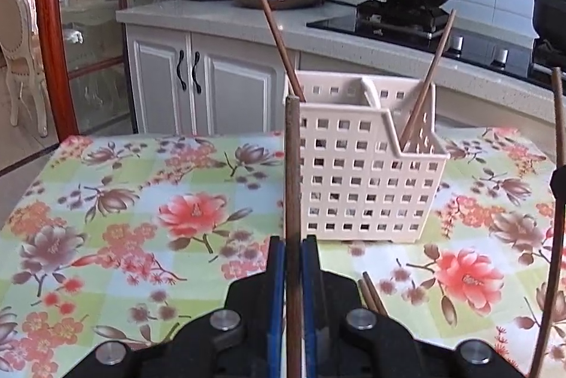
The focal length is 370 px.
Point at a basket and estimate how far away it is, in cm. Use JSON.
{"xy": [362, 189], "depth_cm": 32.3}
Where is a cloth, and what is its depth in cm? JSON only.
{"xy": [130, 238], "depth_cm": 34.9}
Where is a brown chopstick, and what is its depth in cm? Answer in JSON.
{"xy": [559, 248], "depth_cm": 15.2}
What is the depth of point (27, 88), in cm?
213.8
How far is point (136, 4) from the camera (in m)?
1.391
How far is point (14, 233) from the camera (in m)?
0.327
